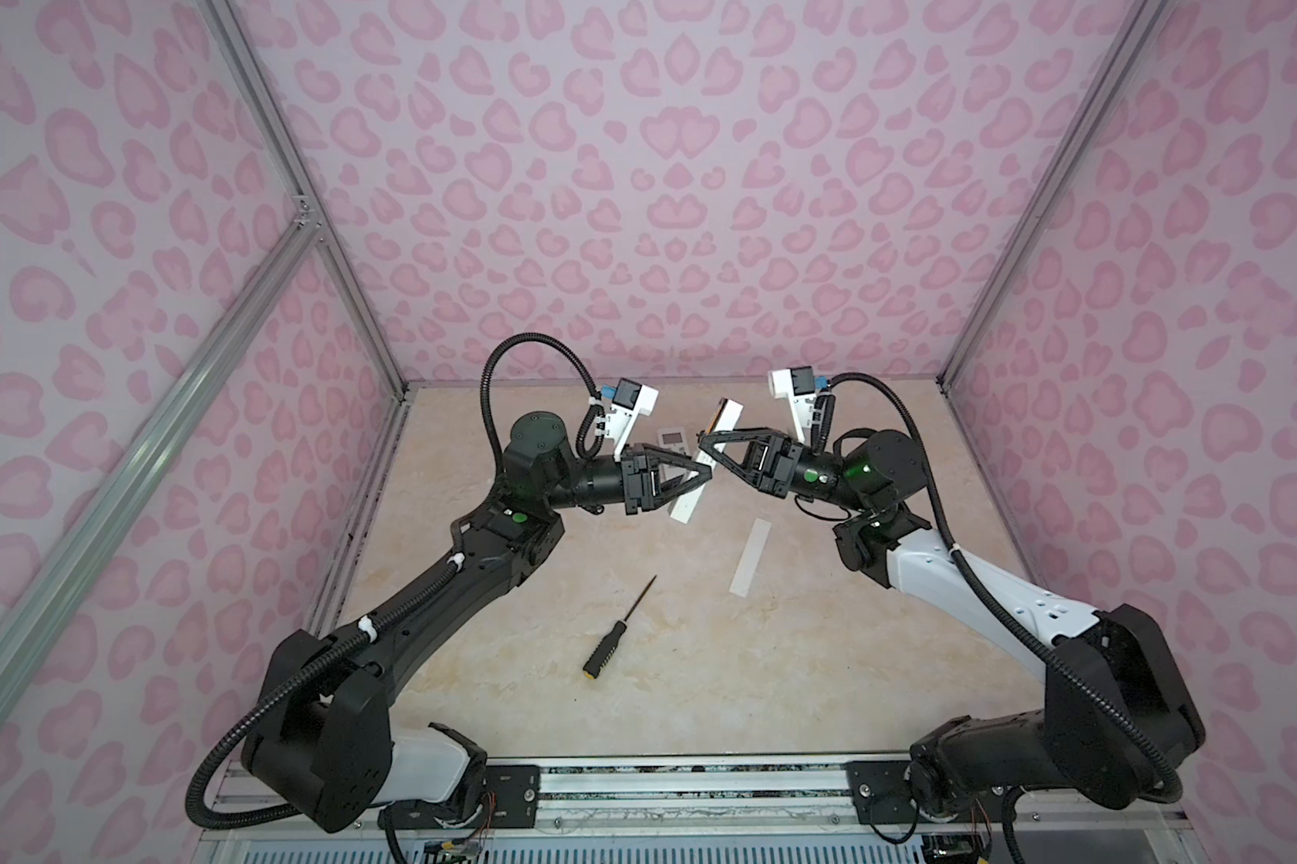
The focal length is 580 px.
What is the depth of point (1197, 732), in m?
0.439
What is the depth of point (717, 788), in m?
0.765
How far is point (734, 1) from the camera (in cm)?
76.6
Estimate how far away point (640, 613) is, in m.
0.905
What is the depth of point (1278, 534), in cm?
63.8
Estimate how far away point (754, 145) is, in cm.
90.1
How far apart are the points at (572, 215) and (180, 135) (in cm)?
52.1
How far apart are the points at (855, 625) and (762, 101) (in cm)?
80.9
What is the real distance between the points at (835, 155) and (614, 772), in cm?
97.3
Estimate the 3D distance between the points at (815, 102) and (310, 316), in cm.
87.2
